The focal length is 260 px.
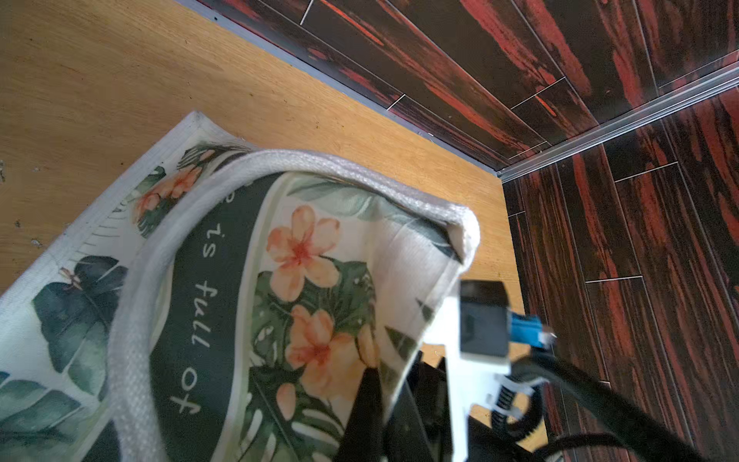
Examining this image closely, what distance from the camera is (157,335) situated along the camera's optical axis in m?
0.138

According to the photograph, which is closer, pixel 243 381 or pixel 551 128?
pixel 243 381

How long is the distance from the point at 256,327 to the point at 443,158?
0.646m

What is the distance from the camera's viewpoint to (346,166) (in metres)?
0.127

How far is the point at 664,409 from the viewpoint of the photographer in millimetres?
577

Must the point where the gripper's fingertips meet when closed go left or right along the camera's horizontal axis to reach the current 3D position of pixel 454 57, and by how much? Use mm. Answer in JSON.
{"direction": "right", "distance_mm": 145}

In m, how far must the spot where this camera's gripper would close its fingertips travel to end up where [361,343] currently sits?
0.013

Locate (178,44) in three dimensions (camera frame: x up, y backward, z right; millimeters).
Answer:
(220, -323, -248)

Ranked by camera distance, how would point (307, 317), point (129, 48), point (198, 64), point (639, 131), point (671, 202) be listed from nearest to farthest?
point (307, 317), point (129, 48), point (198, 64), point (671, 202), point (639, 131)

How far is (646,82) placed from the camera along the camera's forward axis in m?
0.558

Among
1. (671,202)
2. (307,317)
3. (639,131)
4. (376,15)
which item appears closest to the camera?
(307,317)

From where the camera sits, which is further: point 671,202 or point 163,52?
point 671,202

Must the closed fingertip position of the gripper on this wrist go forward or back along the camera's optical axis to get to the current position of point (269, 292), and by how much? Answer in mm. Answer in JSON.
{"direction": "forward", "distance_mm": 32}

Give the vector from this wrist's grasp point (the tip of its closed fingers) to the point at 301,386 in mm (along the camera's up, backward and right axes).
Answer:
(-10, -12, -31)

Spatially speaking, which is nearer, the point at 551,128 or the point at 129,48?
the point at 129,48

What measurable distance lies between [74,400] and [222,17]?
1.459 feet

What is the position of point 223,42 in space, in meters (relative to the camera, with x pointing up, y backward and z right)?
(0.249, -0.362, -0.213)

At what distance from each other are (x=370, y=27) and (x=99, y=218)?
42.1 cm

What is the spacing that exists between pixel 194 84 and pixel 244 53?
0.319 ft

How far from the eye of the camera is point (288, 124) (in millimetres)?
401

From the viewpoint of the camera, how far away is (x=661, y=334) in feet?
1.947

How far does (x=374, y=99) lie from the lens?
55.0 cm

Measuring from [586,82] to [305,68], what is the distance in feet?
1.881

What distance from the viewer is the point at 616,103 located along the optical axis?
616 millimetres

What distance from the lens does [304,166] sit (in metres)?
0.136

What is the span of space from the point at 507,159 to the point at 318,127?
2.188 feet

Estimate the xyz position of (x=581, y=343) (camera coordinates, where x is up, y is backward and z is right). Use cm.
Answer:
(-28.5, -70.6, 56.3)
